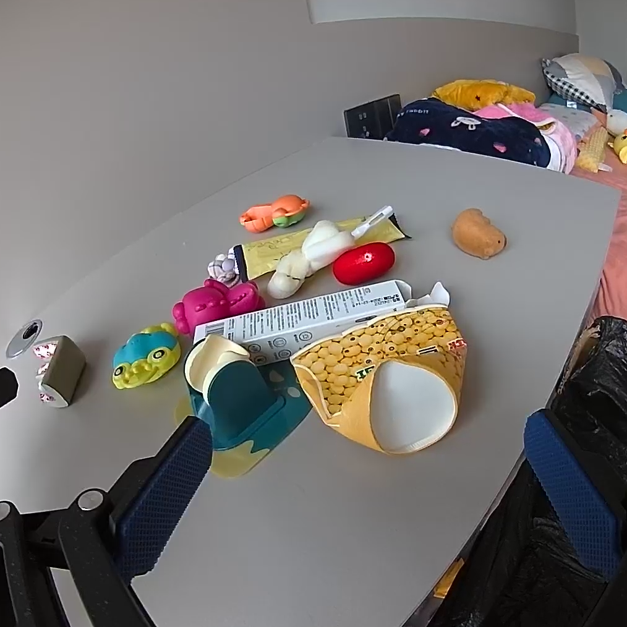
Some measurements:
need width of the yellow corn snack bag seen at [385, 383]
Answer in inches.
3.1 in
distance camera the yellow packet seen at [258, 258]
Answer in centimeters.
30.4 cm
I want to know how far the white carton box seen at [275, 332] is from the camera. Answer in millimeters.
226 mm
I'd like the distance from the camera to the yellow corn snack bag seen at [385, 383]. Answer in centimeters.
16.7 cm
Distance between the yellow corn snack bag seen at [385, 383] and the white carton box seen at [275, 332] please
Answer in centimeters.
8.9 cm
